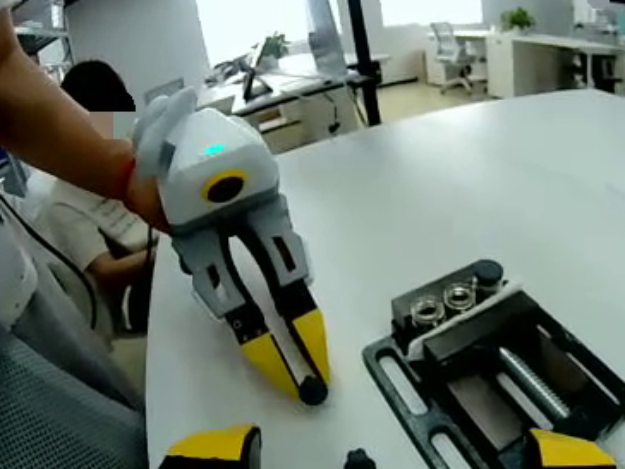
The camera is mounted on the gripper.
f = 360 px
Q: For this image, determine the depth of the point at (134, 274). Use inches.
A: 32.4
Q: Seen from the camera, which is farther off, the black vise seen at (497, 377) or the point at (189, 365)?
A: point at (189, 365)
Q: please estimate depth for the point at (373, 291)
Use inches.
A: 12.1
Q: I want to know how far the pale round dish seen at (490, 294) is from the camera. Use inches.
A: can't see any pale round dish
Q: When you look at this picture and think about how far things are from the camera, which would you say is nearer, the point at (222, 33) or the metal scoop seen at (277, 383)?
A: not found
